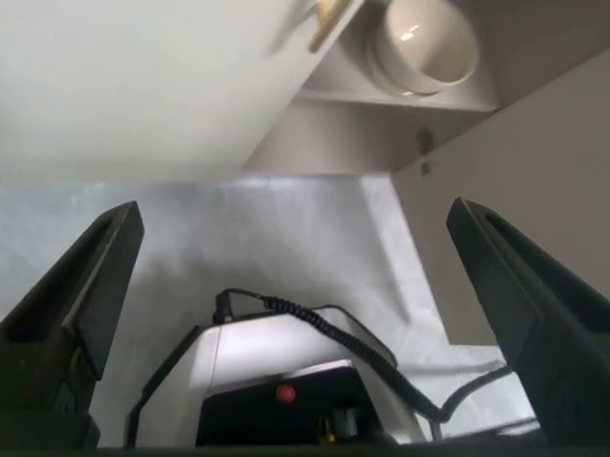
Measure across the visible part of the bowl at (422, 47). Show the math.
Real size ≈ 16.3 cm
Edge pixels: (367, 47), (478, 47)
Size in pixels = 478 - 367 = 111 px
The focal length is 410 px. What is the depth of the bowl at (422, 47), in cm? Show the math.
Distance from the camera = focal length · real size / size in pixels = 410 · 16.3 / 111 = 60.2 cm
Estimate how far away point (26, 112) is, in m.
0.486
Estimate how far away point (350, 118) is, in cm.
93.4
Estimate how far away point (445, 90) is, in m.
0.644
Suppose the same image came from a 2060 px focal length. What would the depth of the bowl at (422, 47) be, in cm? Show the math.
Distance from the camera = focal length · real size / size in pixels = 2060 · 16.3 / 111 = 302.5 cm
